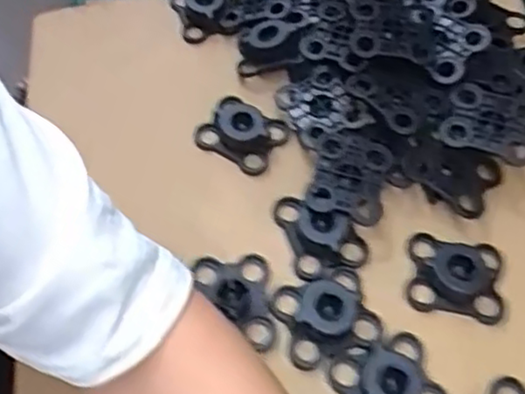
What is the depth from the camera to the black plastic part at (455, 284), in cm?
40.4
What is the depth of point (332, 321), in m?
0.38
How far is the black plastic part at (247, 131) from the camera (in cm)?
46.8
